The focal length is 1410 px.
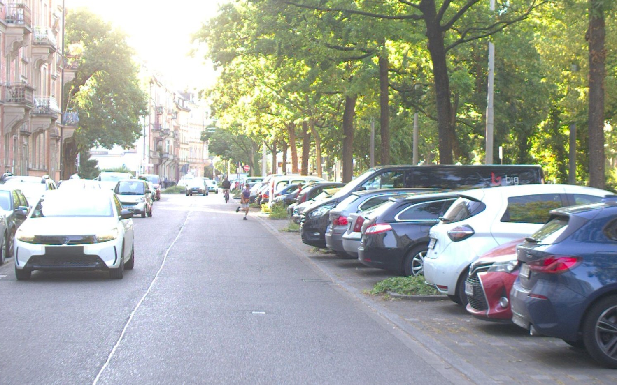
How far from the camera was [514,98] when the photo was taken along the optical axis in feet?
216

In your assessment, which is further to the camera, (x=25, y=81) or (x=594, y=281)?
(x=25, y=81)

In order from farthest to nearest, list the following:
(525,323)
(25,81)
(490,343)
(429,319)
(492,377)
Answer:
1. (25,81)
2. (429,319)
3. (490,343)
4. (525,323)
5. (492,377)

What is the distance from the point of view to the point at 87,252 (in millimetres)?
21849

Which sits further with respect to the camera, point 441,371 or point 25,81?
point 25,81

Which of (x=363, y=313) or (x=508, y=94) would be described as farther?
(x=508, y=94)

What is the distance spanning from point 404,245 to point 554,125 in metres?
56.3

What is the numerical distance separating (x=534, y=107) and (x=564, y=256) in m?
55.6

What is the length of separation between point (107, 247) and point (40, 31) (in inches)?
1849

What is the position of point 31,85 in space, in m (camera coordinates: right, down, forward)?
(-12.81, -4.93, 65.29)

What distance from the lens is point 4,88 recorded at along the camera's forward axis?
2178 inches

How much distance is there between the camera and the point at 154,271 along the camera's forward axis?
24.8m

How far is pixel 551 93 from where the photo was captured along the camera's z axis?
205 feet

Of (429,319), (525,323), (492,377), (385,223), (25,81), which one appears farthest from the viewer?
(25,81)

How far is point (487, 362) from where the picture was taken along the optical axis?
1270 cm

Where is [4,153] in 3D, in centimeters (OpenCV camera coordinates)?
(-1320, -169, 6116)

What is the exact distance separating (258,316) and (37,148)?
189 ft

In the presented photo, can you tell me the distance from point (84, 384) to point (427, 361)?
11.4 feet

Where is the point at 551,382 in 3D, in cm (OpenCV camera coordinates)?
(194, 151, 1124)

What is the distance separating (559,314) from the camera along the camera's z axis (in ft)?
39.2

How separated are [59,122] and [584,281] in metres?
64.6

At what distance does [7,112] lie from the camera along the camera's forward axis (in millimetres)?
62534

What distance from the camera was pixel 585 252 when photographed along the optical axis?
11970mm
